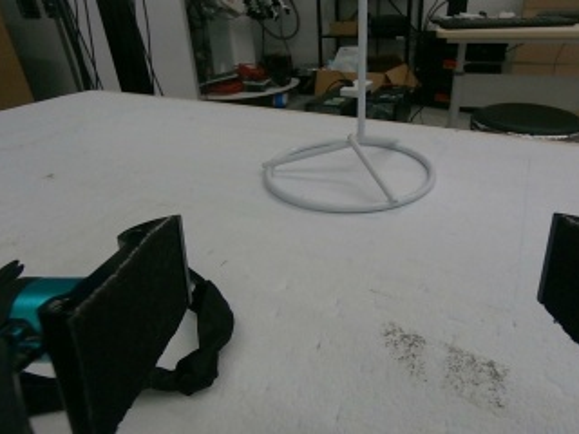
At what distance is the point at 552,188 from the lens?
0.271 meters

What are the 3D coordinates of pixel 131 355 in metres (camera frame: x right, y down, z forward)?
(-0.028, 0.025, 0.072)

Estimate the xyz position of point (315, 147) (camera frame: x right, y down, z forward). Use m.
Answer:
(0.025, -0.066, 0.370)

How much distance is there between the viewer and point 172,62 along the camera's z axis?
8.492ft

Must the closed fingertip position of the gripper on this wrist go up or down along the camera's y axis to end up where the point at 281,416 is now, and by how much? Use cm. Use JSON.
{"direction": "down", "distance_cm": 6.5}

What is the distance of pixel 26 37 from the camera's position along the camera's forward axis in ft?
6.942

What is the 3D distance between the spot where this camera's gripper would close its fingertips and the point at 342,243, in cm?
12.2

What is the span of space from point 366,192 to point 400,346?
144mm

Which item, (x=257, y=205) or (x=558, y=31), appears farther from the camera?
(x=558, y=31)

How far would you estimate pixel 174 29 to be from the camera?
2535 millimetres

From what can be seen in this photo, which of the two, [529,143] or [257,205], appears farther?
[529,143]

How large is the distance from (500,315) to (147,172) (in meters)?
0.290

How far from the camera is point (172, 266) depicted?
88 mm

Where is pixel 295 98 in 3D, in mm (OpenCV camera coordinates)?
(57, -957, 3177)

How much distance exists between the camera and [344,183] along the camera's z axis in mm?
301

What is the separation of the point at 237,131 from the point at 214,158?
0.081 metres

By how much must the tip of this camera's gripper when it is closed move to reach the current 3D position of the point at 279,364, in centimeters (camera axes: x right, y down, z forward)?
(-2.2, 5.4, 5.0)

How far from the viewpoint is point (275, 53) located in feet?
11.027

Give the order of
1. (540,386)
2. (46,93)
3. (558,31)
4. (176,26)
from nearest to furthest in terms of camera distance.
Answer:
(540,386) → (558,31) → (46,93) → (176,26)

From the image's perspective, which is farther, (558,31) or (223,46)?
(223,46)

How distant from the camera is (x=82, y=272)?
228 mm

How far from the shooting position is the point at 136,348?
0.243 ft

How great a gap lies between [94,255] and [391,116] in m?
1.606

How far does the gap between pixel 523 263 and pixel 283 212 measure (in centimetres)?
14.9

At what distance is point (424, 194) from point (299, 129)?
0.194m

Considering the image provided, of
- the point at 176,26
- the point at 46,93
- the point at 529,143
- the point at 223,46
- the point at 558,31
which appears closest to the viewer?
the point at 529,143

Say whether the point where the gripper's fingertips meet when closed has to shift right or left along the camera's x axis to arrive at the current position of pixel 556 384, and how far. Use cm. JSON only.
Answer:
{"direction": "right", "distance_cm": 8.3}
